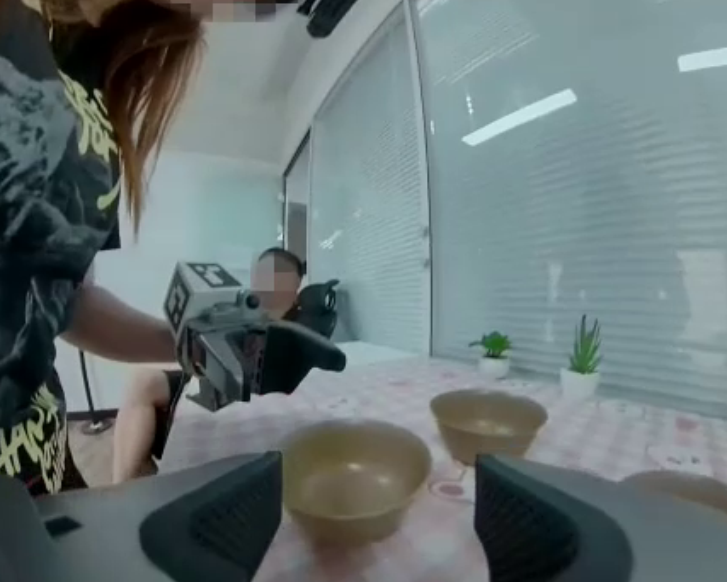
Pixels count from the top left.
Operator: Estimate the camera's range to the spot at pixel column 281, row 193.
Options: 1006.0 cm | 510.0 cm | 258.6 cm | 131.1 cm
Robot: 258.6 cm
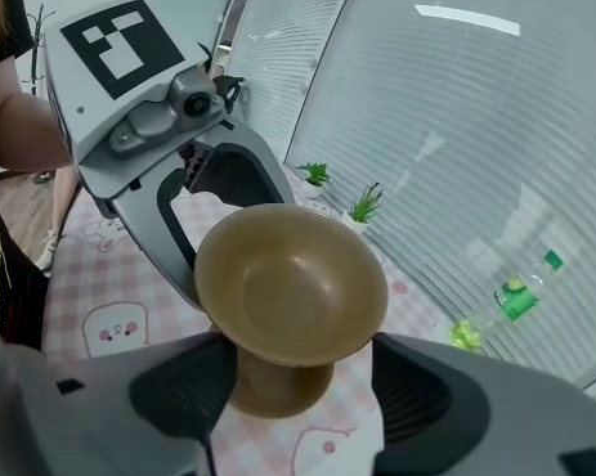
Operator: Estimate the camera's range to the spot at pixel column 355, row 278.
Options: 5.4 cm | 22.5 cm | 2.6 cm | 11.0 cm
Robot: 11.0 cm
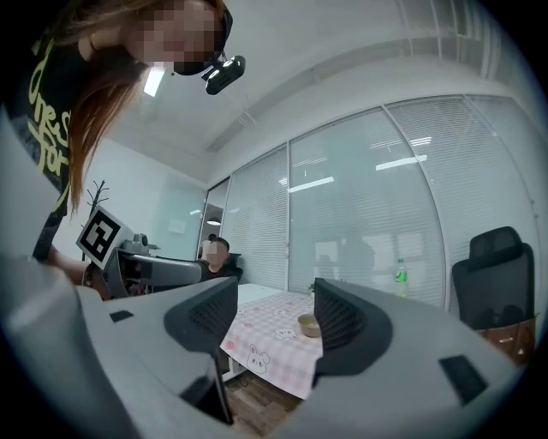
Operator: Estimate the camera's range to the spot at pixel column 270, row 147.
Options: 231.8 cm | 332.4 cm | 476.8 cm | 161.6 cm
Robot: 161.6 cm
